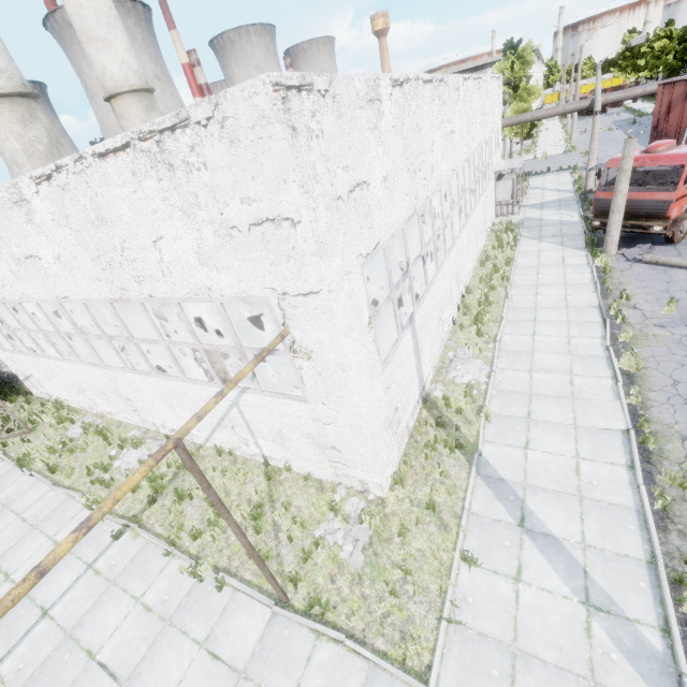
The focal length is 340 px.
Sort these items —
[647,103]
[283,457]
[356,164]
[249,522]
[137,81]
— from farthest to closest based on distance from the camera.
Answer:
[647,103] > [137,81] > [283,457] > [249,522] > [356,164]

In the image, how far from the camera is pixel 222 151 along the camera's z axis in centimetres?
470

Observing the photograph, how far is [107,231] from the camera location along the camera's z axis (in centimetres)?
683

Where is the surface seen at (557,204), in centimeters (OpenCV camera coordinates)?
(1423, -924, 2283)

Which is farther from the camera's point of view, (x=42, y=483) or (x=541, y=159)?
(x=541, y=159)

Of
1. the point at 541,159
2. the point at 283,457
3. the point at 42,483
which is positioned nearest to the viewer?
the point at 283,457

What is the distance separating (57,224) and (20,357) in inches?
409

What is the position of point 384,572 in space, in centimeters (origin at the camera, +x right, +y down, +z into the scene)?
(80, 443, 664)

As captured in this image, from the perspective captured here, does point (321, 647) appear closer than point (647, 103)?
Yes

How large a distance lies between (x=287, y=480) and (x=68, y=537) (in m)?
6.02

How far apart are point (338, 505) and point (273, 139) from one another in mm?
6875

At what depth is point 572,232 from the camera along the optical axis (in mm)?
18359

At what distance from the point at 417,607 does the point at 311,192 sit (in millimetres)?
7085

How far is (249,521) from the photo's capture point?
27.1 feet

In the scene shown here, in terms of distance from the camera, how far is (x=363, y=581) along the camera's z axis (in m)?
6.61

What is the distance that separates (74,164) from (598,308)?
600 inches

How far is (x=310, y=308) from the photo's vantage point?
18.5ft

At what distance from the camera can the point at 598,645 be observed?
5.15 metres

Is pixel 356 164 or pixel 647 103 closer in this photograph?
pixel 356 164

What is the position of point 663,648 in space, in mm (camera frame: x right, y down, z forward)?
(4631, 4414, 4965)

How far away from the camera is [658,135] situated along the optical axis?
1545cm

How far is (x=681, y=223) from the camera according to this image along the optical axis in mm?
14062

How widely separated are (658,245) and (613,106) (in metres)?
66.2
